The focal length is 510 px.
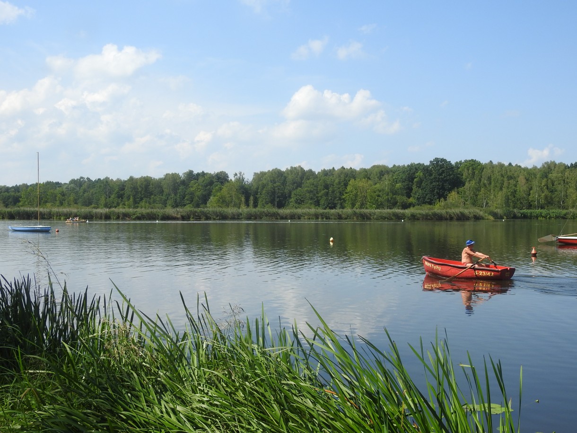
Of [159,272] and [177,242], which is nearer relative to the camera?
[159,272]

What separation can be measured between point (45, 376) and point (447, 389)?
239 inches

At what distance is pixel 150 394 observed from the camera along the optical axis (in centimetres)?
454

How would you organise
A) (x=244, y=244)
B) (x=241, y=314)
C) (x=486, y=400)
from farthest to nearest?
(x=244, y=244) > (x=241, y=314) > (x=486, y=400)

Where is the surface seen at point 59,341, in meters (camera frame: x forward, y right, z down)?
(6.58, -2.94, 1.61)

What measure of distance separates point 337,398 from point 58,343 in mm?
3855

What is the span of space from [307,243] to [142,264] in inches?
609

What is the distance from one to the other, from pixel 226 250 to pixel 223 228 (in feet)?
82.8

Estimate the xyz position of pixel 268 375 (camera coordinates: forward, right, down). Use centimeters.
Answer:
(422, -17, 131)

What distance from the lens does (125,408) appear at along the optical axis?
4.43m

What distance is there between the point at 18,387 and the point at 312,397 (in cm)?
335

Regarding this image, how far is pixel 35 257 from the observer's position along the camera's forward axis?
29.3m

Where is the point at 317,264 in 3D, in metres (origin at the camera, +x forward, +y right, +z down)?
(26.12, 1.46, 2.46)

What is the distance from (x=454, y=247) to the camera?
35.0 meters

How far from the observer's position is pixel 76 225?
63562mm

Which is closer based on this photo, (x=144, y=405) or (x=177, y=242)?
(x=144, y=405)

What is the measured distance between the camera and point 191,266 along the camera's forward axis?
81.8 ft

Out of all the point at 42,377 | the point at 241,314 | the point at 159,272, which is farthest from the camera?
the point at 159,272

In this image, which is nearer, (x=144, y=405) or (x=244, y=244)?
(x=144, y=405)

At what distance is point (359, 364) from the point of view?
4.21m

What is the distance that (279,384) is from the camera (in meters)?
4.08

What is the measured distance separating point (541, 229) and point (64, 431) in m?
59.2

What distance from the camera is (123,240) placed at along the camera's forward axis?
3972 centimetres
